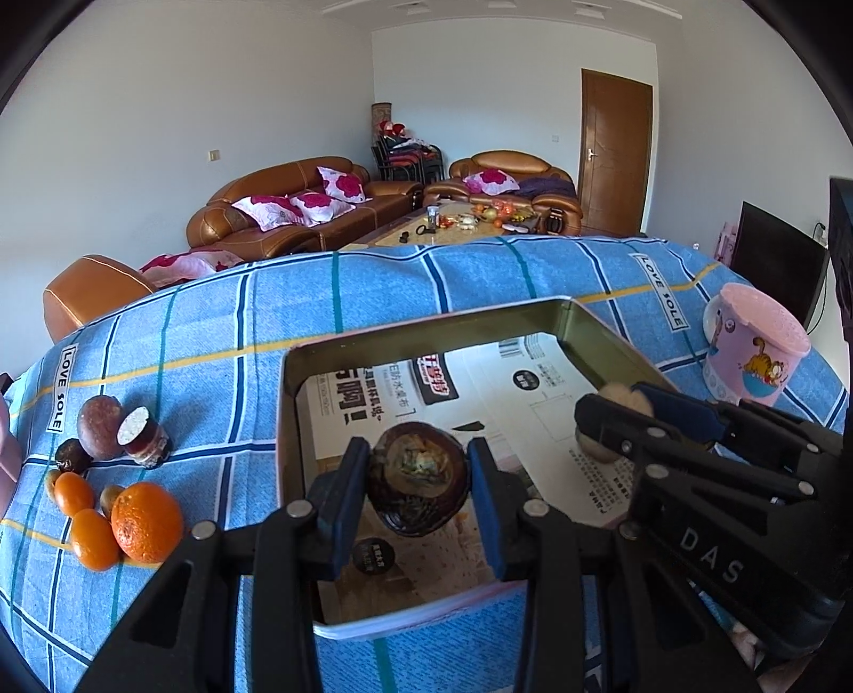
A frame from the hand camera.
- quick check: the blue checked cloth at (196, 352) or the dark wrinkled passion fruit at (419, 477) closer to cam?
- The dark wrinkled passion fruit
